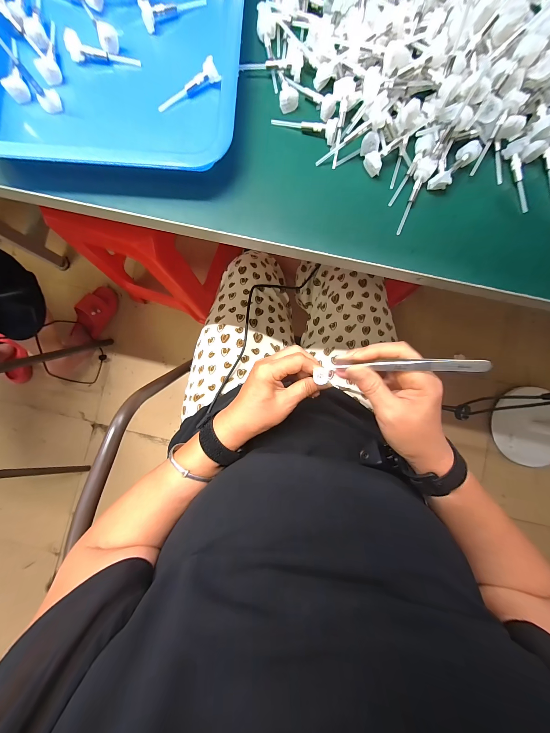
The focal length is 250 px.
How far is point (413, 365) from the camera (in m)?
0.22
